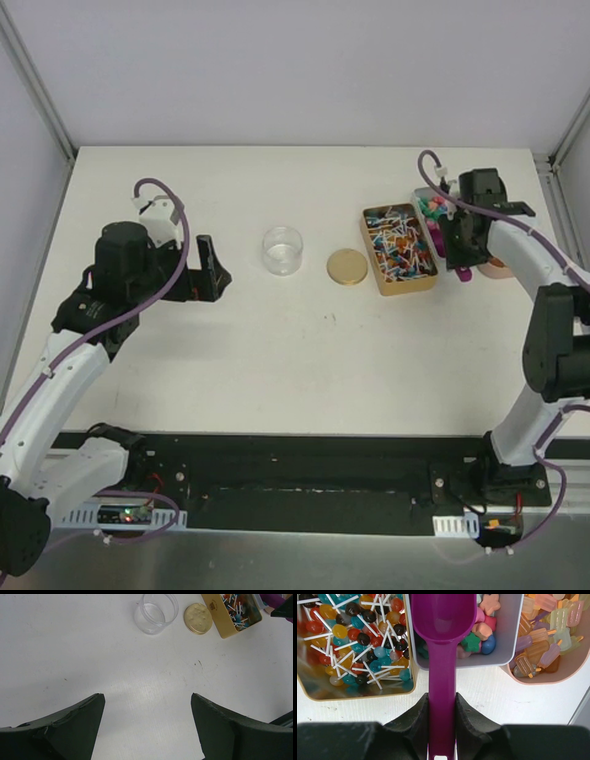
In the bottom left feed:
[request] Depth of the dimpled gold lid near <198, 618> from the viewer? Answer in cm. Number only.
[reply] 39.0
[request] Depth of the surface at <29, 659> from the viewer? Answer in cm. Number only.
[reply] 27.6
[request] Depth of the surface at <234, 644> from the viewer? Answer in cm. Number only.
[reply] 43.3
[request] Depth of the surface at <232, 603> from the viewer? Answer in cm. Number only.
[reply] 42.9
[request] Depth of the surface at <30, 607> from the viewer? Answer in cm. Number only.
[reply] 28.5
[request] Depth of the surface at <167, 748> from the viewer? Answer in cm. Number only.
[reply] 34.1
